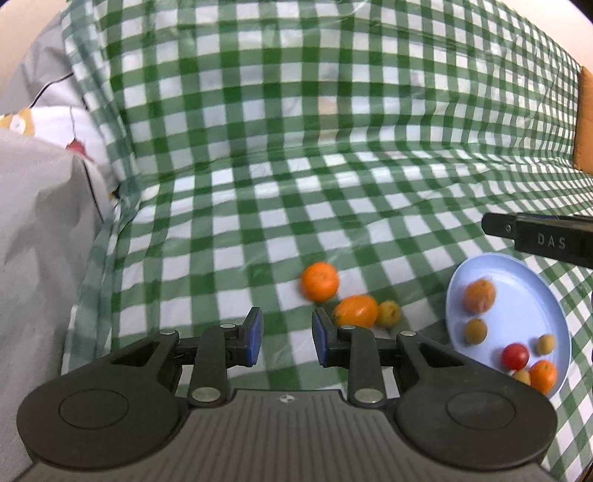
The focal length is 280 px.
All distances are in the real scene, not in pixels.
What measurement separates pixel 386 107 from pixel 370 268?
0.321 meters

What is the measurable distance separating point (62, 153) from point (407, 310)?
1.398 feet

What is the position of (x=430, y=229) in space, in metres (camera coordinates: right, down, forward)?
(0.193, -0.024, 0.342)

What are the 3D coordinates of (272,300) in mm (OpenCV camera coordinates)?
(-16, 54, 273)

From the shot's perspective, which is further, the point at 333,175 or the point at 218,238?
the point at 333,175

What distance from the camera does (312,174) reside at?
422mm

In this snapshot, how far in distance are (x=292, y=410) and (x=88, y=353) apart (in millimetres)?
255

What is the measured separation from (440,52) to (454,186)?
0.281m

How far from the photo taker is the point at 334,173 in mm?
419

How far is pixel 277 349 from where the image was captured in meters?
0.238

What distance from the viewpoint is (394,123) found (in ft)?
1.507

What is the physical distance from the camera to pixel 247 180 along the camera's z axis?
416 millimetres

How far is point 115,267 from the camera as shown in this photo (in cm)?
29.1

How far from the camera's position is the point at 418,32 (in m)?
0.355

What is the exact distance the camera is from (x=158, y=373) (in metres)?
0.065

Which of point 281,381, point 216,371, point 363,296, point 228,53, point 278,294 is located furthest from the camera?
point 228,53

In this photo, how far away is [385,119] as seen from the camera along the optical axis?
450mm

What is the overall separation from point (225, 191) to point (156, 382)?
359mm

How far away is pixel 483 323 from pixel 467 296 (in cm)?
3.6

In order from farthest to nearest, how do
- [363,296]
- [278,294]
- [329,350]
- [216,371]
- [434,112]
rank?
[434,112], [278,294], [363,296], [329,350], [216,371]

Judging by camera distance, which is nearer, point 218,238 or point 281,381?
point 281,381

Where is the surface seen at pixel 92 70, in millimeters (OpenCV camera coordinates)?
(-283, -255, 257)

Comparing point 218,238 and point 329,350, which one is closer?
point 329,350
